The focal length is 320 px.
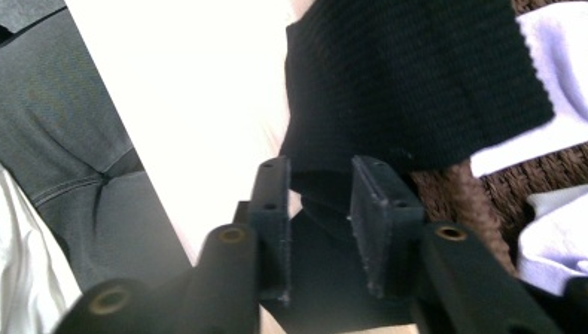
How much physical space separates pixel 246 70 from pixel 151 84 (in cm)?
7.6

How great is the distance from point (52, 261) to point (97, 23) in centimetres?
26.8

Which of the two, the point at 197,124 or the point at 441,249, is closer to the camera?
the point at 441,249

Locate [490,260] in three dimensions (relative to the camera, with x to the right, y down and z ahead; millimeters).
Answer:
(38, 18, 63)

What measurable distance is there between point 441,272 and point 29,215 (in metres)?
0.425

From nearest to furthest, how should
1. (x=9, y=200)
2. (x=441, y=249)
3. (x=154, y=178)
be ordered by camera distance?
(x=441, y=249), (x=154, y=178), (x=9, y=200)

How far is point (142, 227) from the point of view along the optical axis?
1.213 feet

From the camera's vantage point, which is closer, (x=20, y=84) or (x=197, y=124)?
(x=197, y=124)

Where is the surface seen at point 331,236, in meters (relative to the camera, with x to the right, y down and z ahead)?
(0.027, 0.050, 0.233)

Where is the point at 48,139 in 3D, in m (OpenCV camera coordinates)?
(-0.276, -0.031, 0.359)

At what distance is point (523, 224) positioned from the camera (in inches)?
8.13

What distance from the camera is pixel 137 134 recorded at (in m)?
0.252

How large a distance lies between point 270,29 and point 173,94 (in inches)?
3.44

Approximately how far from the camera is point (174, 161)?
250mm

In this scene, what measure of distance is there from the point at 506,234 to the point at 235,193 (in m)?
0.187

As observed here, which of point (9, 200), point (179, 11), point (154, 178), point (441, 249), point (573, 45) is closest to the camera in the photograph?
point (441, 249)

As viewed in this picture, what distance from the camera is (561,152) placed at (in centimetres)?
19.7

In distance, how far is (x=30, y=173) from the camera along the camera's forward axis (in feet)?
1.165

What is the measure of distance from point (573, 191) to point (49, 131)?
468mm

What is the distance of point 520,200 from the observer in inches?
8.10

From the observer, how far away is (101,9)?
24.4cm

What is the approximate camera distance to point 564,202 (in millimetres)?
179

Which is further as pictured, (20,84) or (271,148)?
(20,84)
